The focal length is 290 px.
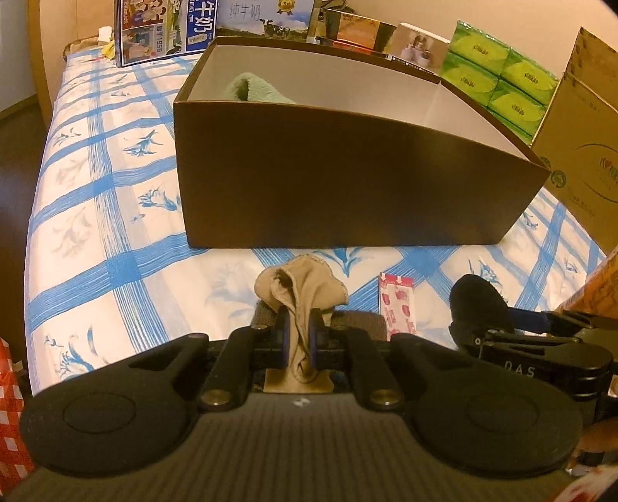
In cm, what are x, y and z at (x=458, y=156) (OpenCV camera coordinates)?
(11.3, -6.4, 17.9)

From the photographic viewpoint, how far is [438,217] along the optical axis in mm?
230

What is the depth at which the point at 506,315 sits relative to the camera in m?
0.189

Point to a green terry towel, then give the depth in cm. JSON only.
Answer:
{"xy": [254, 90], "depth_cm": 27.4}

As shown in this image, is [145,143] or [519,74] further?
[519,74]

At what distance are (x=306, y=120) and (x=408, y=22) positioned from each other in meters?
1.372

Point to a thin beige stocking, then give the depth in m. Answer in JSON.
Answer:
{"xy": [305, 289], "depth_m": 0.133}

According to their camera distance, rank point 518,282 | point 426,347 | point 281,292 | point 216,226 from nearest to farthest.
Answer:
point 426,347
point 281,292
point 216,226
point 518,282

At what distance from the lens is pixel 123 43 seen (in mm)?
471

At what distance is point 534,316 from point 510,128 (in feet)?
1.676

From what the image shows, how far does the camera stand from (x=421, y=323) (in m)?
0.205

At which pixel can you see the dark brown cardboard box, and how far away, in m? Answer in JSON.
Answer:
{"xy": [347, 182], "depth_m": 0.185}

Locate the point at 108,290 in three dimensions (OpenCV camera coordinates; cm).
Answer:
(-14.0, 3.4, 17.3)

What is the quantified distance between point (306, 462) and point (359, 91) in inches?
16.68

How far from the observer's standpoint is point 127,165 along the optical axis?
265mm

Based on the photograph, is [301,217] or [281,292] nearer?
[281,292]

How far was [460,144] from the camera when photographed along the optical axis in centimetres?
17.0

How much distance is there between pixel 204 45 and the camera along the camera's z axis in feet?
2.064

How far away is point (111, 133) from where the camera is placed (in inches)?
12.01

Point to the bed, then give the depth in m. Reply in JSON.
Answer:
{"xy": [97, 200], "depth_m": 0.226}

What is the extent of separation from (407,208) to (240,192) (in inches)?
4.97
